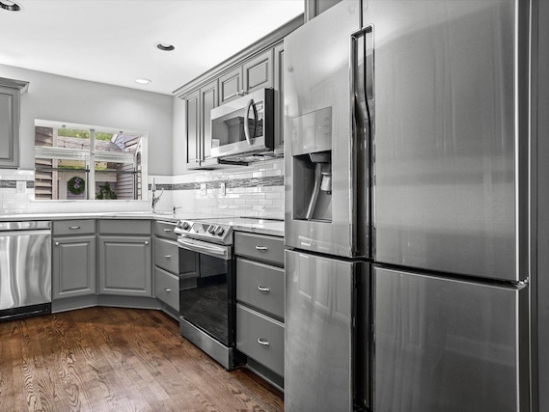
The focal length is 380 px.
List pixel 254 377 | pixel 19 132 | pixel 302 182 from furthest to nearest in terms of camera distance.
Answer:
pixel 19 132 > pixel 254 377 > pixel 302 182

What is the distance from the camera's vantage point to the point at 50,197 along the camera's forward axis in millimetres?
4362

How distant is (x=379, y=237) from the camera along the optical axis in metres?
1.36

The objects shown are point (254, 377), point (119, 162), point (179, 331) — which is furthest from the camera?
point (119, 162)

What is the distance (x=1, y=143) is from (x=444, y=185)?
395 cm

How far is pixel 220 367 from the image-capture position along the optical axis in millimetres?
2445

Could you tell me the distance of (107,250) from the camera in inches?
147

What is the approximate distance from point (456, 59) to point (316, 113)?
0.59 meters

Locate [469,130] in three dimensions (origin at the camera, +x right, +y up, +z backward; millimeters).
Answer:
(549, 212, -1093)

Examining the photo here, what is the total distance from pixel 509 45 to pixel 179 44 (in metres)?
2.95

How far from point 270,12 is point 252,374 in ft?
8.18

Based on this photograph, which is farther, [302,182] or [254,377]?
[254,377]

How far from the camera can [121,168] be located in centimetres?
481

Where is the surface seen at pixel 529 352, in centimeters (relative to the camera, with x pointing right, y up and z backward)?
(67, -39, -103)

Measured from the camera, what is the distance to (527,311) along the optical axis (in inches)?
40.7

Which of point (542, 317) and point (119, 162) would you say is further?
point (119, 162)

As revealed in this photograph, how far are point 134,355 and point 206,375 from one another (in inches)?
24.7

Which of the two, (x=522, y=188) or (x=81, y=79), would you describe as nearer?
(x=522, y=188)

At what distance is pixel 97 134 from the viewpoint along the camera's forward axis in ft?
15.6

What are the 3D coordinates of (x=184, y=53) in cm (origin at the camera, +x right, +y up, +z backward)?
(-84, 142, -357)

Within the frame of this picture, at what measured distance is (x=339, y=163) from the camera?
4.88 ft

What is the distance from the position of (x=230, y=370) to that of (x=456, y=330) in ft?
5.37

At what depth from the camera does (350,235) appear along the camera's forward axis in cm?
145
